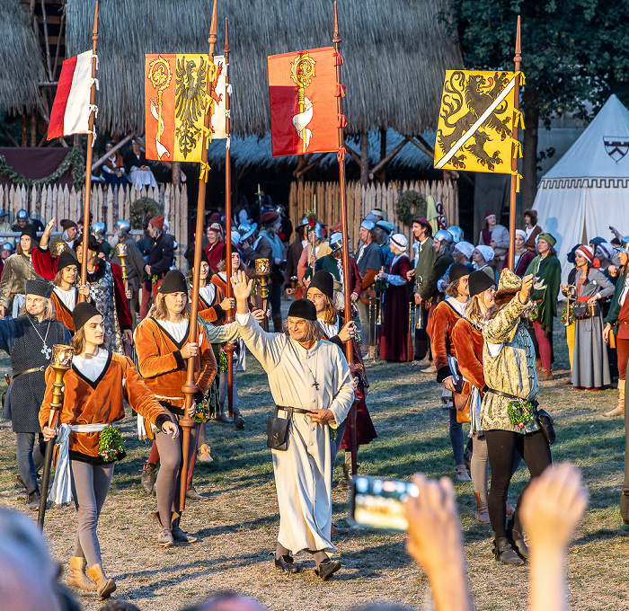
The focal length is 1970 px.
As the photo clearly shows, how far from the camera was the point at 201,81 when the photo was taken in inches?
630

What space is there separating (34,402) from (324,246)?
1379 cm

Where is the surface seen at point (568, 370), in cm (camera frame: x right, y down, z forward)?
(352, 90, 2733)

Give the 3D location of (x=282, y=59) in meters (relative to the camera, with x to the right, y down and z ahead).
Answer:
(-0.28, -2.19, 17.56)

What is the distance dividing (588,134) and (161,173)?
49.5ft

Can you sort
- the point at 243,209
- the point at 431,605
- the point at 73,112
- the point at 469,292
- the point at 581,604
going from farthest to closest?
the point at 243,209 → the point at 73,112 → the point at 469,292 → the point at 581,604 → the point at 431,605

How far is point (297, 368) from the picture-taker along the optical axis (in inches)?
487

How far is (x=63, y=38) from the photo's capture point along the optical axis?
40.9 metres

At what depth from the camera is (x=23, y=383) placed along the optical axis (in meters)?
15.1

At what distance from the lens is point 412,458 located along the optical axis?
18.3 meters

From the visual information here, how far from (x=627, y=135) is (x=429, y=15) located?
493 centimetres

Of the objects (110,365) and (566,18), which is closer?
(110,365)

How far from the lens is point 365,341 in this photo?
29.7 m

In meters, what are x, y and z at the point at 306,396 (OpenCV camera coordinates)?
(-0.05, 0.57, 12.33)

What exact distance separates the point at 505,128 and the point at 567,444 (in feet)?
14.0

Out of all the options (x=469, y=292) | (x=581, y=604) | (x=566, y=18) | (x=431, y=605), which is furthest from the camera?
(x=566, y=18)

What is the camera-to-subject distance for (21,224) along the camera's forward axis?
115 ft

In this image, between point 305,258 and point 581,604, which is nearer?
point 581,604

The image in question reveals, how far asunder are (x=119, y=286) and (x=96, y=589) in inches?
378

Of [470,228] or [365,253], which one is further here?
[470,228]

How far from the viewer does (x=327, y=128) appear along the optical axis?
1656 cm

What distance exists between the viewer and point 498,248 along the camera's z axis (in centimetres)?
3039

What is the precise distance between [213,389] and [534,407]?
5.00 m
